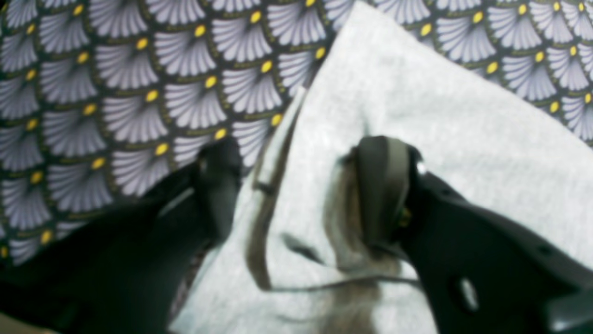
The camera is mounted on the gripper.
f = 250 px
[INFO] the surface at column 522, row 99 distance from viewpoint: 119 mm
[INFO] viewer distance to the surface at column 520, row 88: 119 mm
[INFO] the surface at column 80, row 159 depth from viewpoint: 113 mm
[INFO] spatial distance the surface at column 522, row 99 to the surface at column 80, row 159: 208 mm
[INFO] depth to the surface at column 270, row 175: 113 mm
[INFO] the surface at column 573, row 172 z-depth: 114 mm
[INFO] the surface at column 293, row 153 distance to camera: 113 mm
